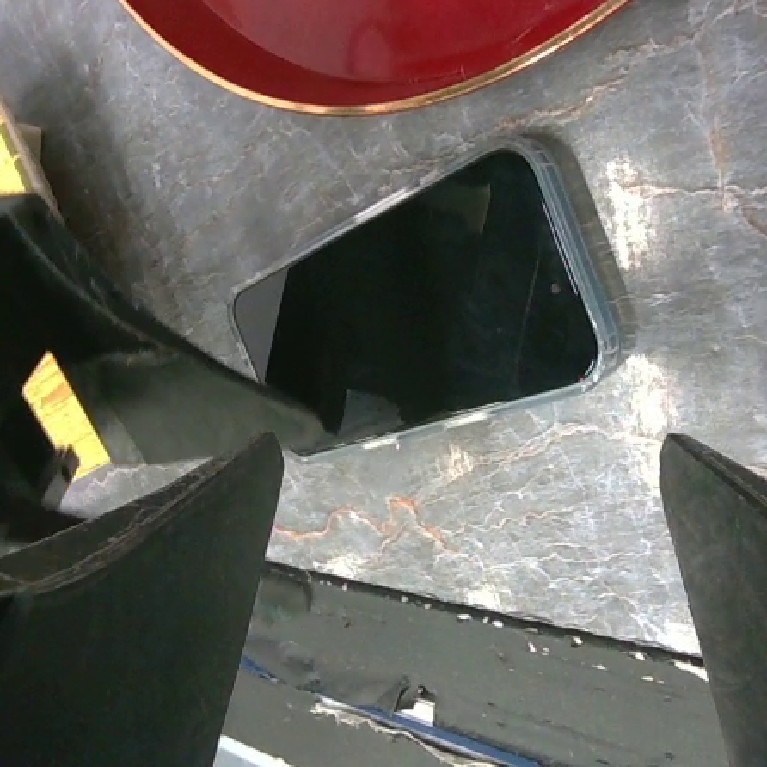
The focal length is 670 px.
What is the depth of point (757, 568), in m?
0.099
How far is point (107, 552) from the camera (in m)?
0.084
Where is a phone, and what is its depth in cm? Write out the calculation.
Location: (453, 306)
Endpoints: (379, 205), (464, 422)
Span in pixels = √((464 - 379)² + (422 - 205)²) = 233 px
Real span ≈ 7.5 cm
Depth = focal length × real span / span in pixels = 670 × 7.5 / 233 = 21.6 cm
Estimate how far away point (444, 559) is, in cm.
25.2
